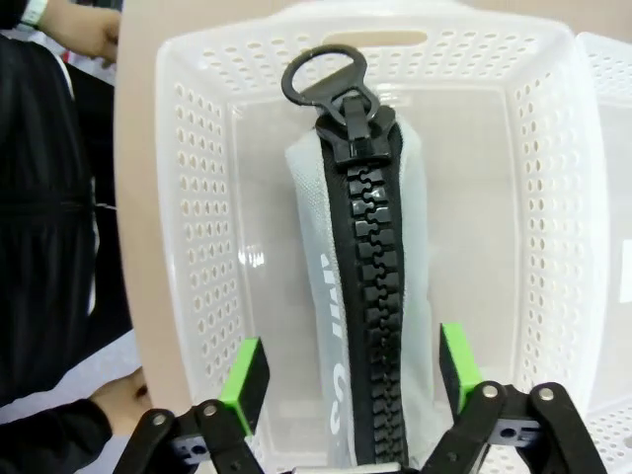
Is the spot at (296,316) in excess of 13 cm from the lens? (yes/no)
yes
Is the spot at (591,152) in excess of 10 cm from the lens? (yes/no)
yes
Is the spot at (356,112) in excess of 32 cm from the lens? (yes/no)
no
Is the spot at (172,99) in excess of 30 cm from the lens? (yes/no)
no
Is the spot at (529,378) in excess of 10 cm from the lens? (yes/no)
yes
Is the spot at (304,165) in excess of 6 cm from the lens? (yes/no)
yes
